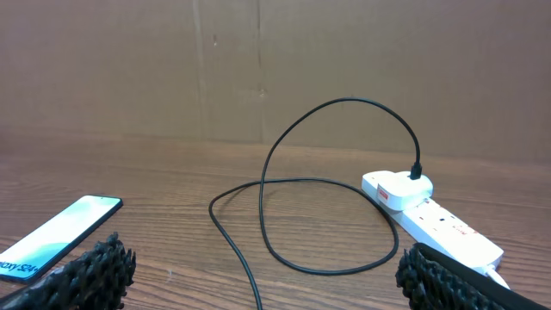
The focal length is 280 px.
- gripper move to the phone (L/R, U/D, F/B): 0.298 meters to the left; 0.185 meters down; 0.178 meters forward
